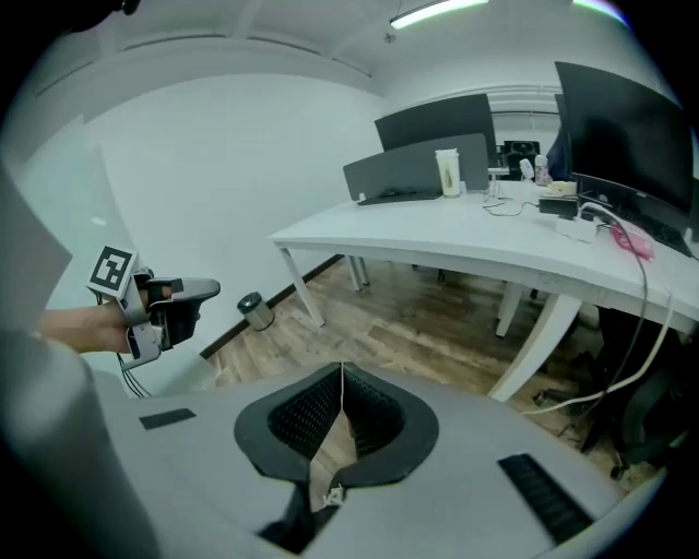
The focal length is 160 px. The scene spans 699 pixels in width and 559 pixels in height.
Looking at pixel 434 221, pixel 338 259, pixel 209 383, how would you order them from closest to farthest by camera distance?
1. pixel 434 221
2. pixel 209 383
3. pixel 338 259

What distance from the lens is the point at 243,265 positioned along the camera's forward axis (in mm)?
1406

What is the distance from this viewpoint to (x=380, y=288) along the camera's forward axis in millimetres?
1473

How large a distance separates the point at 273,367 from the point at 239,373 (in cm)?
31.8

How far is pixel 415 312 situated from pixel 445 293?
315 mm

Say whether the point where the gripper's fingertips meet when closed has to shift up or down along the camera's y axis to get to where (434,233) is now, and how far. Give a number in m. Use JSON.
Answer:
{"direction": "up", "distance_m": 0.156}

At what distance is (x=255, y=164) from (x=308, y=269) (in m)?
1.262

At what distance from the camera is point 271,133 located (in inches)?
49.72

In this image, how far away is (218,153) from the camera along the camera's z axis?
101.3cm

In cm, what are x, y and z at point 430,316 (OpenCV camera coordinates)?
(58.1, 24.9, 106.2)

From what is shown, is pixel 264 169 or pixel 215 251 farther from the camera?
pixel 264 169

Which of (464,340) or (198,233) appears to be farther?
(198,233)

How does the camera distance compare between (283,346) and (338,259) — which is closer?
(283,346)

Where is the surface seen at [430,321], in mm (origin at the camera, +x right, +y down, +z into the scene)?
(564, 279, 1027)

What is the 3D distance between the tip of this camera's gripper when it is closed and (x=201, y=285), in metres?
0.234

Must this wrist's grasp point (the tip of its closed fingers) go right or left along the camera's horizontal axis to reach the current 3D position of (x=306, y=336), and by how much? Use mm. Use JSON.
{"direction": "left", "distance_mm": 307}

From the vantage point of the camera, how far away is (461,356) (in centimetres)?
76.4

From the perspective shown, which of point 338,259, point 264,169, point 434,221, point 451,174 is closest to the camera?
point 434,221

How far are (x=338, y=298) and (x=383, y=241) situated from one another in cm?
118.5

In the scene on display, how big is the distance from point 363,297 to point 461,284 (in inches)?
33.36

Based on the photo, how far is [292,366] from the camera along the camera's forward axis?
1023mm

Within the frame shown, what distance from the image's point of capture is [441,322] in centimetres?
99.2

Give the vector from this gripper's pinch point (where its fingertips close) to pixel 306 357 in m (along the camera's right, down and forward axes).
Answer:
(-0.271, 0.477, 0.949)

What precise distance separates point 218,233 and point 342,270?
1.342 meters

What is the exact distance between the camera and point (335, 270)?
202.0 cm

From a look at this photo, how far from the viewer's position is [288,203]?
5.219 ft

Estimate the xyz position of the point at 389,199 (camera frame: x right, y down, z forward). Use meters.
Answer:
(0.211, -0.403, 0.762)
